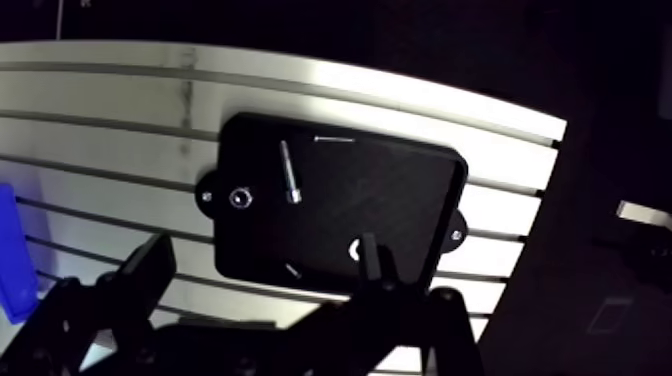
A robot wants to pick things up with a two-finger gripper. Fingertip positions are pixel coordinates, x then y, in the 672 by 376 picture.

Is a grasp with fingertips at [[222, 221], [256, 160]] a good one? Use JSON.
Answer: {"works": true}

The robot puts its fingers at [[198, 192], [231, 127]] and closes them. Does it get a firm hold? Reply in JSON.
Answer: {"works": false, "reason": "misses"}

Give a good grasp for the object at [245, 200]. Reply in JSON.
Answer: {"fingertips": [[222, 183], [263, 205]]}

